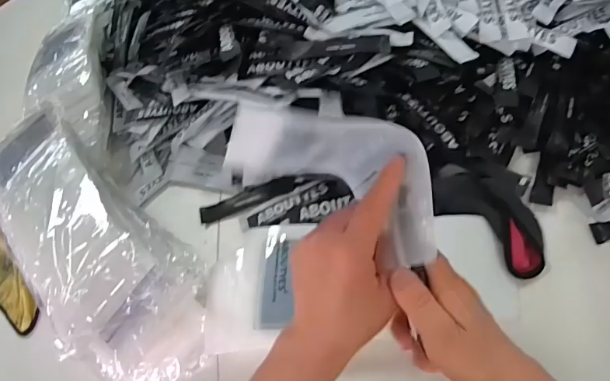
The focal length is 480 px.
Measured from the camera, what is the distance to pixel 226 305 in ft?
1.53

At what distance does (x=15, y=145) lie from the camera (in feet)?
1.67

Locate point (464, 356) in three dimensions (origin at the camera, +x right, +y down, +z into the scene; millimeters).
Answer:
(98, 104, 275)

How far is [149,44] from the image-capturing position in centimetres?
64.2

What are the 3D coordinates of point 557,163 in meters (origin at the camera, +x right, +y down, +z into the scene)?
(0.261, -0.034, 0.450)

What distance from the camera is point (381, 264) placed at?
326 millimetres

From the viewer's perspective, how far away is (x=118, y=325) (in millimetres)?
411

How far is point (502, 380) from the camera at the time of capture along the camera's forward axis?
27.6cm

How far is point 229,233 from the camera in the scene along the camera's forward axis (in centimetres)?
54.3

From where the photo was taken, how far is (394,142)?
32.6 cm

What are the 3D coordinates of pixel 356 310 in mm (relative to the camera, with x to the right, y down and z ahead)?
(32, 78, 304)

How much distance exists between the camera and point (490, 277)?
1.367 ft
